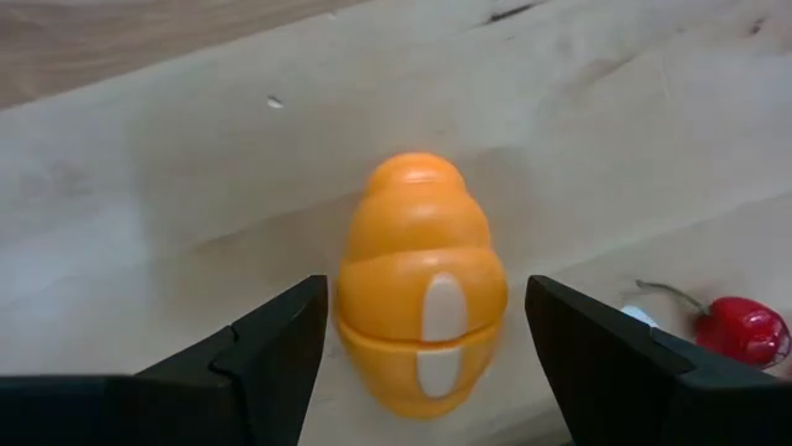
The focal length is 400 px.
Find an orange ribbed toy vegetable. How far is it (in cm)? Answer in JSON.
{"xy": [422, 280], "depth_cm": 8.7}
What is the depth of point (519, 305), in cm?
12.8
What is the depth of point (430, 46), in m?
0.10
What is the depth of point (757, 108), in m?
0.12
